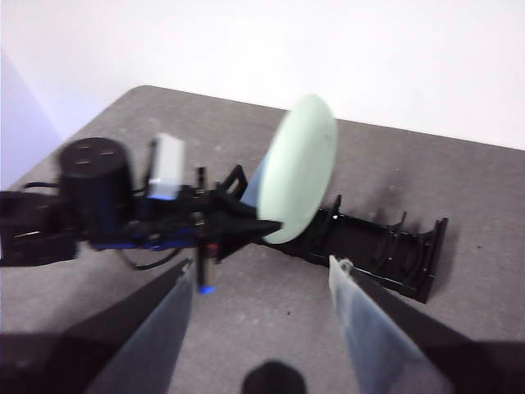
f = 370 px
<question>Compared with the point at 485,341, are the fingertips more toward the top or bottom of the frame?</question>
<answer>top</answer>
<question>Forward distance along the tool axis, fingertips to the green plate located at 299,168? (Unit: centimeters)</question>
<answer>31.9 centimeters</answer>
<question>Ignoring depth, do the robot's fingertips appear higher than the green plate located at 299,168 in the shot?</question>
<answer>no</answer>
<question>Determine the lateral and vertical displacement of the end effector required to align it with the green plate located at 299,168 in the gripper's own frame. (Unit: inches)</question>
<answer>right 1.4 inches; down 2.2 inches</answer>
